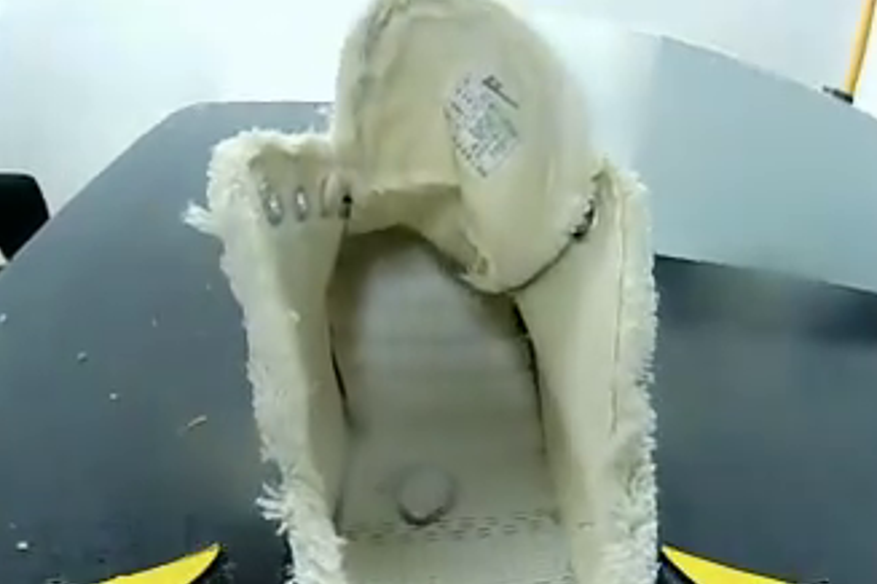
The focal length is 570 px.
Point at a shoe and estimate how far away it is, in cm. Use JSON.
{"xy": [443, 534], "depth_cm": 14.7}
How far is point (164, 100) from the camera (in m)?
1.305
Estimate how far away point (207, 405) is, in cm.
18.7
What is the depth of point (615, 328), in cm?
11.5
